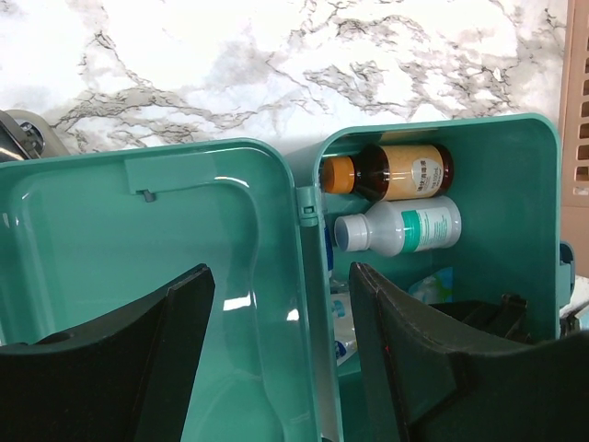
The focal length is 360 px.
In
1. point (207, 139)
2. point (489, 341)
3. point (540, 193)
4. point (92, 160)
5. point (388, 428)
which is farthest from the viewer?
point (207, 139)

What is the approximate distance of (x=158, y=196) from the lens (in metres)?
0.20

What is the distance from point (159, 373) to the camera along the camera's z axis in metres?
0.09

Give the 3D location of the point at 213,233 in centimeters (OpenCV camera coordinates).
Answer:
(-4.5, 0.4, 19.5)

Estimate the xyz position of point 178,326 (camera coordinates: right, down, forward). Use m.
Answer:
(-0.035, 0.029, 0.104)

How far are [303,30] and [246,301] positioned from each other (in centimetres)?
21.9

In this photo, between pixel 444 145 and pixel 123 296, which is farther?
pixel 444 145

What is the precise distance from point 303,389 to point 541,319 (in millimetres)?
162

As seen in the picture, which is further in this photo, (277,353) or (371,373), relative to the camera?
(277,353)

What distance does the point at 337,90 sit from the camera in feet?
0.98

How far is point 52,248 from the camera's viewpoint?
0.20 m

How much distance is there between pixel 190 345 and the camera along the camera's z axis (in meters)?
0.12

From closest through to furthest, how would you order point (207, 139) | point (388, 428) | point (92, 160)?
point (388, 428) < point (92, 160) < point (207, 139)

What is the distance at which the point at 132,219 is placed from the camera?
0.20 metres

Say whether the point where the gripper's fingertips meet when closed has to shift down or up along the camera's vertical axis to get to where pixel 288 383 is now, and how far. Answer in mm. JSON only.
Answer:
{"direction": "down", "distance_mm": 65}

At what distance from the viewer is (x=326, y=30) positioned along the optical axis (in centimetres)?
29.1

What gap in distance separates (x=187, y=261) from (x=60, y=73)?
0.17 m

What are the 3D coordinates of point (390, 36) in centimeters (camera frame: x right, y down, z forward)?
(7.9, -16.2, 30.7)

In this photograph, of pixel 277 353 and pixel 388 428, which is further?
pixel 277 353

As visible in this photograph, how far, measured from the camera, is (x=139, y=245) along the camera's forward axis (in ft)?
0.64

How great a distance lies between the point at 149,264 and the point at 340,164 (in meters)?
0.15

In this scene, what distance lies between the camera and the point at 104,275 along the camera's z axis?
0.20 m

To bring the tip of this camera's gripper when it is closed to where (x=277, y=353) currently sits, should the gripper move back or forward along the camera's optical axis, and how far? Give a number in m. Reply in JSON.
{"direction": "forward", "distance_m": 0.041}

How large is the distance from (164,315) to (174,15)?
0.25 m

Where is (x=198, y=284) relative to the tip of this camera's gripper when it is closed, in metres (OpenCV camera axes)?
(-0.027, 0.002, -0.024)

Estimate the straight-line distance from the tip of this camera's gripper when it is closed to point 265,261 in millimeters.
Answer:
40
